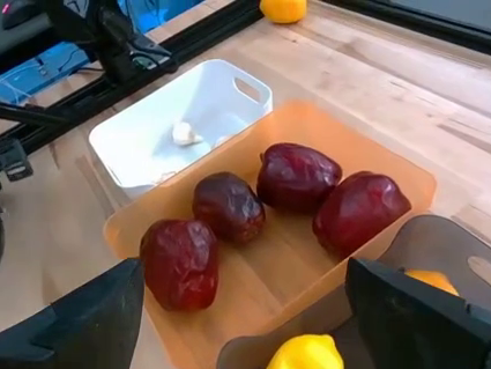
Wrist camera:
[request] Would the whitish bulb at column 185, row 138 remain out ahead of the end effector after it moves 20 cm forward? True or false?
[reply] True
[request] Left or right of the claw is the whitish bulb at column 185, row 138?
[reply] Left
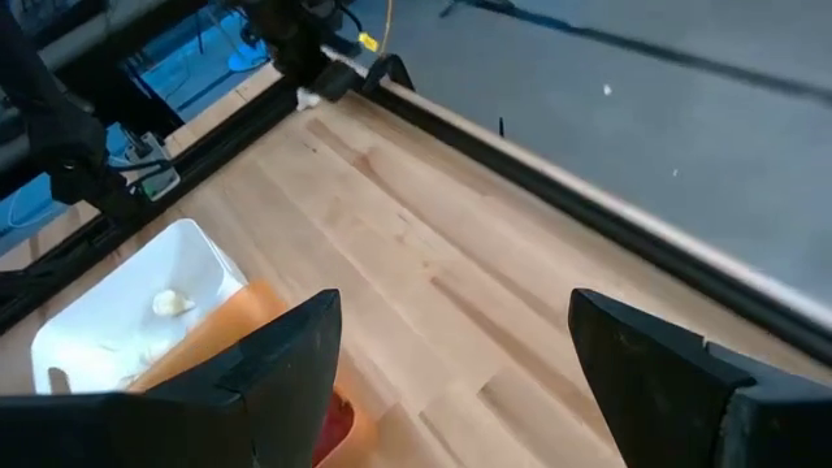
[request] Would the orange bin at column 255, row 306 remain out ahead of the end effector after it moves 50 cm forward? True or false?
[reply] False
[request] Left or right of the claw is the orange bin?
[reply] Left
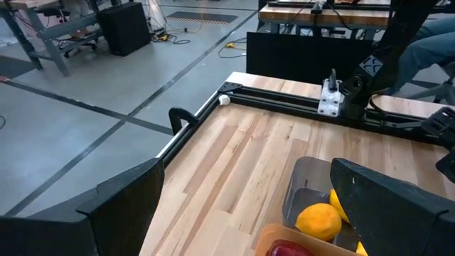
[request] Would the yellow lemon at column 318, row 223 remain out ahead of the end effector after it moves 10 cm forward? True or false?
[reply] True
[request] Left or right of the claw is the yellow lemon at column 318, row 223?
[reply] Right
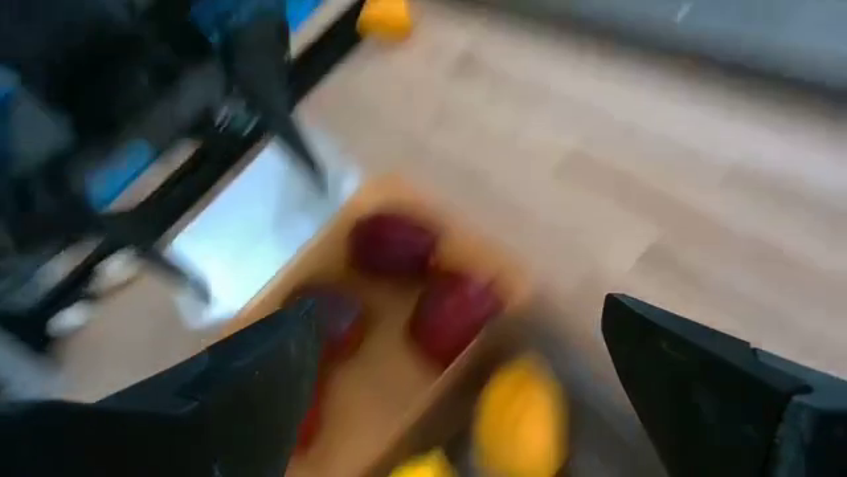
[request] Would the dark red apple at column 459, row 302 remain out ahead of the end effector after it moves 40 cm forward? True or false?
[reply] False
